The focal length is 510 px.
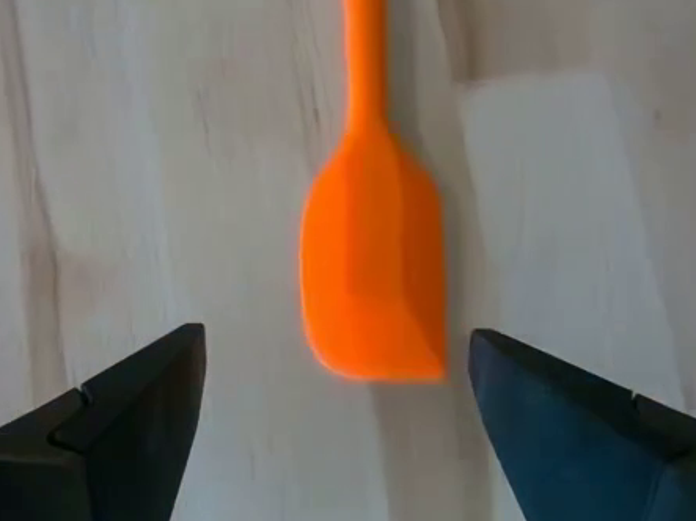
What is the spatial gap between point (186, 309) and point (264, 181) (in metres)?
0.043

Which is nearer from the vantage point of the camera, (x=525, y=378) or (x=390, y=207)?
(x=525, y=378)

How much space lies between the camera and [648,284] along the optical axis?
14.8cm

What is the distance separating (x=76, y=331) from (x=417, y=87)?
0.394ft

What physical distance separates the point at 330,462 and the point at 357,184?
0.075 meters

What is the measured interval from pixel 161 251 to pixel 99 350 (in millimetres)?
33

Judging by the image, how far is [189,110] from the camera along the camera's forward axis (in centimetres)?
14.6

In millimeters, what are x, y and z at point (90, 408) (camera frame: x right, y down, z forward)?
(-36, 21, 67)

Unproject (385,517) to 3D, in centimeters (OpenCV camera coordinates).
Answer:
(1.0, 6.8, 13.5)

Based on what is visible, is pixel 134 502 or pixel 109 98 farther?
pixel 109 98

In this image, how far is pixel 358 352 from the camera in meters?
0.134

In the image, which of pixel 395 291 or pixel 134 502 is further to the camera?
pixel 395 291

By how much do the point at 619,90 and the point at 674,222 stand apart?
40 millimetres

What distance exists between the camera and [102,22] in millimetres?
147

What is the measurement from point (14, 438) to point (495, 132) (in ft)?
0.450

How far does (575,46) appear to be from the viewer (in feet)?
0.510

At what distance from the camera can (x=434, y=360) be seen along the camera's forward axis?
137 mm

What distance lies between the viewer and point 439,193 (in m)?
0.147

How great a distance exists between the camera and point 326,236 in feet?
0.453

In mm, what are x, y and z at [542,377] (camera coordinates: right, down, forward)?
(30, 18, 84)

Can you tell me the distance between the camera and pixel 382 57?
5.83 inches
